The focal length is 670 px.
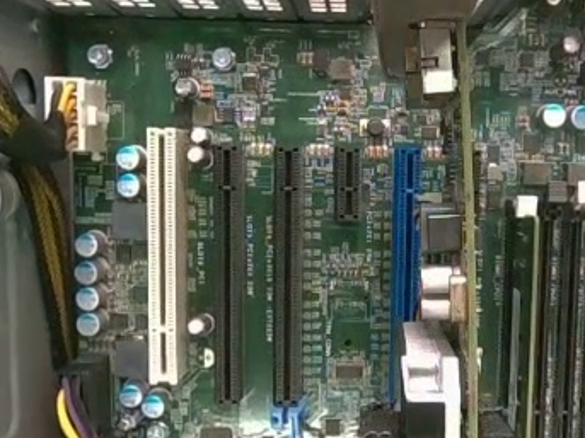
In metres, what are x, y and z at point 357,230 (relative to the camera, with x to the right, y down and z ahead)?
(0.023, 0.004, 0.236)

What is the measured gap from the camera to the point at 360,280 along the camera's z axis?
0.779ft

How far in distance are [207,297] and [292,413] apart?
0.164 feet

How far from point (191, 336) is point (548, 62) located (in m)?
0.158

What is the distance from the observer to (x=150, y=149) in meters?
0.228

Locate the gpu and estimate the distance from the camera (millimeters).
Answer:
(428, 391), 130 millimeters

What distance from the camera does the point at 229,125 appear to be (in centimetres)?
23.8

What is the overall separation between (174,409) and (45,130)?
0.111 meters

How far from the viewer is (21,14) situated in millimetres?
223

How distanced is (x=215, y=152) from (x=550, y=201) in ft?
0.371

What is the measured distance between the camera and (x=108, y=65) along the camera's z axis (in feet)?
0.791

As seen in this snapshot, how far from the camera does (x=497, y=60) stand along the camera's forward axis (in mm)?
228

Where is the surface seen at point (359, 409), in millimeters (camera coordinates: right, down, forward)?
(24, 69, 241)

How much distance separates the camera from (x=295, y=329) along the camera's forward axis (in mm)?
239

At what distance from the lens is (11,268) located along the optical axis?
0.221 meters
